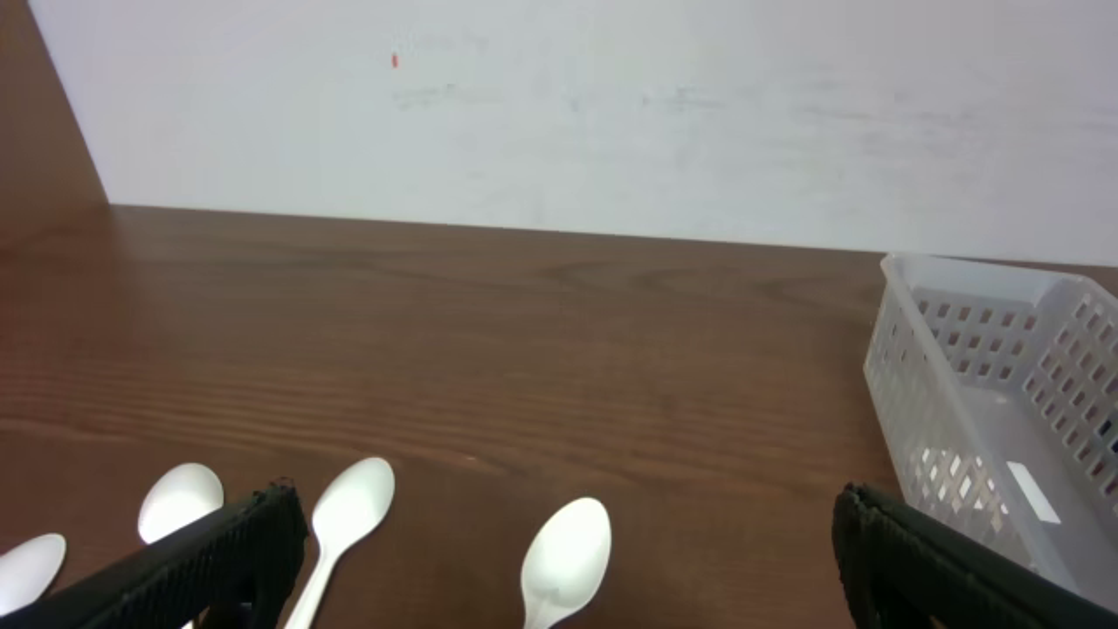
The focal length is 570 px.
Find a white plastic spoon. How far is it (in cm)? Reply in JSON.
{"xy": [568, 551], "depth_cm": 26.8}
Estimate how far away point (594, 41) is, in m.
0.50
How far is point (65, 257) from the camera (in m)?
0.53
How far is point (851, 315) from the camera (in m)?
0.49
